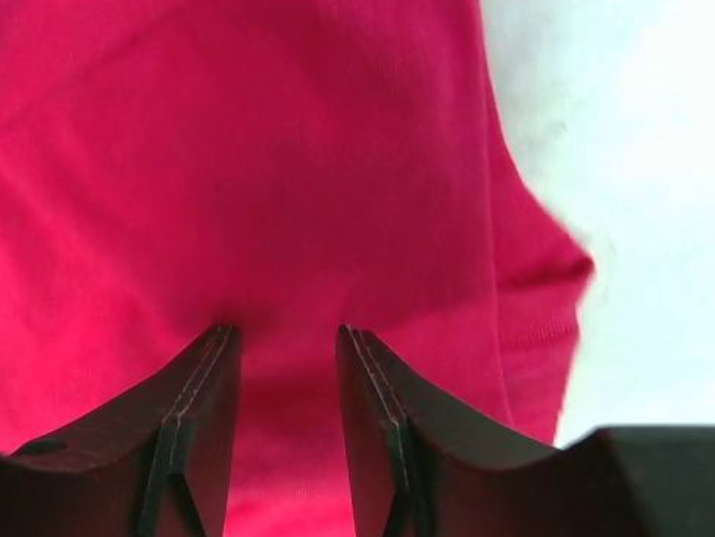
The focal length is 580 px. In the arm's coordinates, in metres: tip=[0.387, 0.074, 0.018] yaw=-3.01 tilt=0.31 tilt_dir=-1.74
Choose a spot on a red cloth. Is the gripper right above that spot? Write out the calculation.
Red cloth: pixel (118, 130)
Where the gripper would land: (277, 325)
Offset right in the image ≈ -0.035 m
Offset up in the image ≈ 0.050 m
Image right, in the arm's axes = (cos(yaw), sin(yaw)) = (cos(-3.01), sin(-3.01)) = (-0.991, -0.131)
Image up, in the arm's axes = (-sin(yaw), cos(yaw)) = (0.131, -0.991)
Move = offset right × image right + offset up × image up = -0.035 × (-0.991, -0.131) + 0.050 × (0.131, -0.991) = (0.041, -0.045) m
New position = tip + move = (0.387, 0.074) + (0.041, -0.045) = (0.428, 0.029) m
Distance to move = √(0.041² + (-0.045)²) = 0.061 m
Lined up (within 0.02 m)? 0.061 ≥ 0.02, so no
